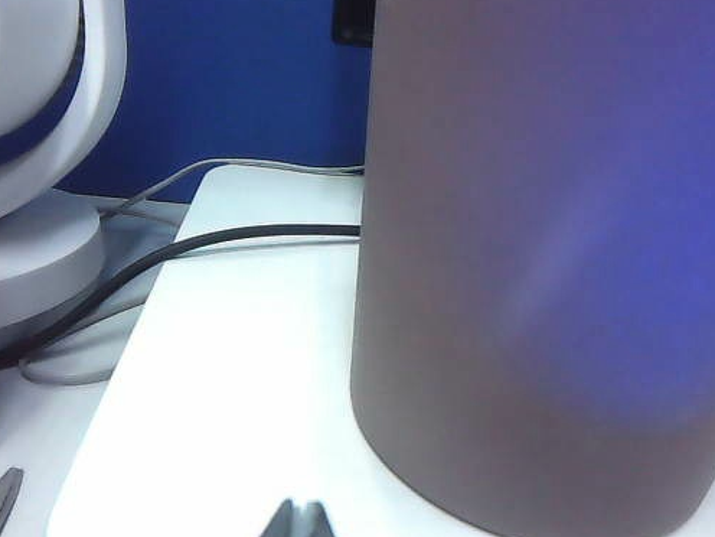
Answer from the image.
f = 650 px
Which one is less deep in the scene, the spot at (x=522, y=78) or the spot at (x=542, y=478)? That's the spot at (x=522, y=78).
distance from the spot at (x=522, y=78) to the spot at (x=650, y=176)? No need to be exact. Roughly 4 centimeters in a straight line.
What's the depth of the spot at (x=650, y=176) in this frame? No need to be exact. 17 centimeters, roughly.
Say the depth of the spot at (x=10, y=9). No need to be exact. 32 centimeters or so.
